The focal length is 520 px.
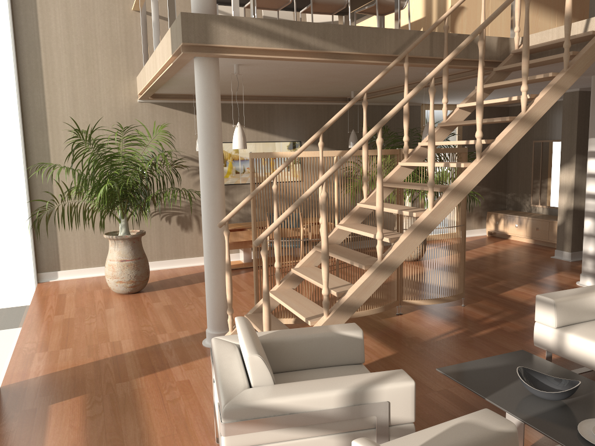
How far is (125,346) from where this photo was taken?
176 inches

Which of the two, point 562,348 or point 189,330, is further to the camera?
point 189,330

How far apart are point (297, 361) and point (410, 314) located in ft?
8.05

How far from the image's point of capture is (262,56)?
163 inches

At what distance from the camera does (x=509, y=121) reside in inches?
157

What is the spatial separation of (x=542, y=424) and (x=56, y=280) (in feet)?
20.5

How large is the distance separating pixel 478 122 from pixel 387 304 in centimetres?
203

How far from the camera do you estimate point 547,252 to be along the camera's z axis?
313 inches

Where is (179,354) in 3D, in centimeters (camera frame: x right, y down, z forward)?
(-97, 109, 426)

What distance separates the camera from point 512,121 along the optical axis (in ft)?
12.9

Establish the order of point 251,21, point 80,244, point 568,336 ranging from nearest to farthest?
point 568,336, point 251,21, point 80,244

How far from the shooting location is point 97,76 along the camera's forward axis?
22.5 ft

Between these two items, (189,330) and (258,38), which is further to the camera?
(189,330)

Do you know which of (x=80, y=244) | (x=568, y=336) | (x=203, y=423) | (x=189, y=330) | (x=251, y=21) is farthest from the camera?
(x=80, y=244)

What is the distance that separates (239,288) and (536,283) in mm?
3589

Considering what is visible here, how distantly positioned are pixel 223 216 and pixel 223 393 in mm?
2203

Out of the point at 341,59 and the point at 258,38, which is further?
the point at 341,59

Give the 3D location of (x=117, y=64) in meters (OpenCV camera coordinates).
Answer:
(-2.42, -2.14, 6.94)

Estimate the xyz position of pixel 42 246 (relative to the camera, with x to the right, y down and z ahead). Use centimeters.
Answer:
(-339, 31, 685)

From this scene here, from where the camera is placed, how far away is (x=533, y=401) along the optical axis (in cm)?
272

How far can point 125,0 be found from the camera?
22.6 feet

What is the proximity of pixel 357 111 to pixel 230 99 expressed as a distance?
7.06ft

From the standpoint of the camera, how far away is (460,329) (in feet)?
15.4
